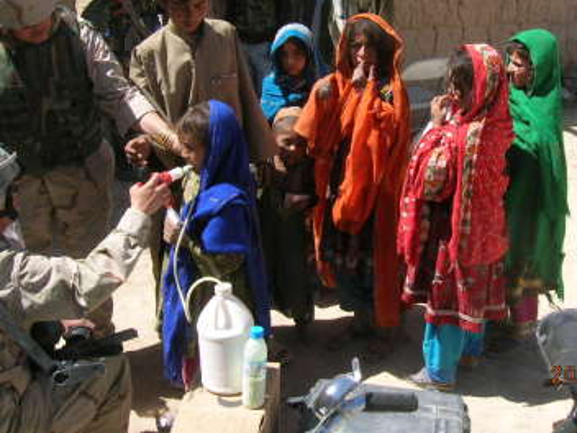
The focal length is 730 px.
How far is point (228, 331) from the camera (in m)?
2.334
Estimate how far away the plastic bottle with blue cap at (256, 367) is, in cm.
224.4
